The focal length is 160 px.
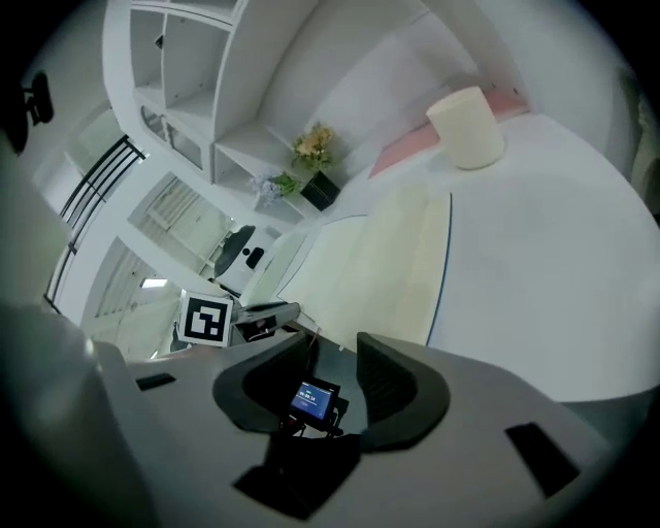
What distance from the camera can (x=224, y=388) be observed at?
0.042m

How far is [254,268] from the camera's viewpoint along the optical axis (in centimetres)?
106.6

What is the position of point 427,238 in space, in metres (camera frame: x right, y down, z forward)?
(0.112, -0.023, 0.163)

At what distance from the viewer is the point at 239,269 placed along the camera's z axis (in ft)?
3.345

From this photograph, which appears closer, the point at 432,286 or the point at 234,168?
the point at 432,286

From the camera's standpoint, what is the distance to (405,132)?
0.387 m

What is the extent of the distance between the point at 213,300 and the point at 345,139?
62.7cm

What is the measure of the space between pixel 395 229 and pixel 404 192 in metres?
0.090

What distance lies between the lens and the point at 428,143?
0.862 ft

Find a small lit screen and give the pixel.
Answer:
[312, 397]

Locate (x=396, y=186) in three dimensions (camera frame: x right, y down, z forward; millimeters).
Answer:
(131, -144, 281)

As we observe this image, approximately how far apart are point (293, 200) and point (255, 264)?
2.257 feet

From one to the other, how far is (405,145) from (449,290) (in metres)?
0.412

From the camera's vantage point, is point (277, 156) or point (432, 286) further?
point (277, 156)

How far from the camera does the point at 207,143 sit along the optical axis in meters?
0.414

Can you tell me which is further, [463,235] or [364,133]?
[364,133]

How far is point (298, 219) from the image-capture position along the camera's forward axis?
85.4cm

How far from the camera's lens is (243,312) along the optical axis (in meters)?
0.229
